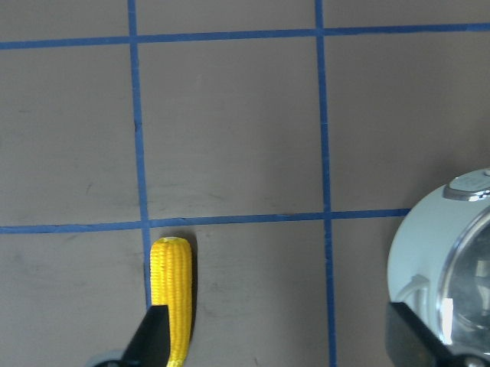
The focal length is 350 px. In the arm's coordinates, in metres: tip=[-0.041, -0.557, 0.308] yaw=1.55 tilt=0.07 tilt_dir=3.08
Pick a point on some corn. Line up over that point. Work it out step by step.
Corn: at (171, 261)
Spot straight below the gripper: (256, 219)
Error right in the image ~ -0.103 m
Error up in the image ~ -0.044 m
Image right, in the arm's axes = (cos(yaw), sin(yaw)) = (cos(1.55), sin(1.55)) = (0.021, 1.000)
Image up, in the arm's axes = (-sin(yaw), cos(yaw)) = (-1.000, 0.021)
Move = error right * image right + error up * image up = -0.103 * (0.021, 1.000) + (-0.044) * (-1.000, 0.021) = (0.042, -0.104) m
Goal = tip + move = (-0.041, -0.557) + (0.042, -0.104) = (0.001, -0.661) m
Distance to move = sqrt(0.042**2 + (-0.104)**2) = 0.112 m
Lined up already (within 0.02 m)? 0.112 >= 0.02, so no
